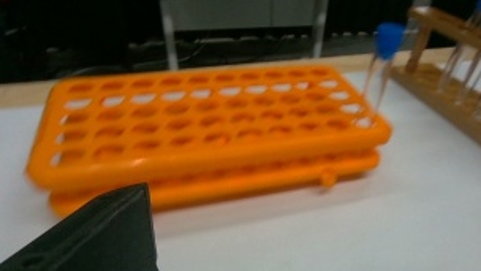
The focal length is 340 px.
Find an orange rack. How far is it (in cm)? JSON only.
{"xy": [214, 133], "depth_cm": 23.7}
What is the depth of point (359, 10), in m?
2.34
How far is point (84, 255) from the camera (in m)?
0.06
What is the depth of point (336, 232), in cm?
24.3
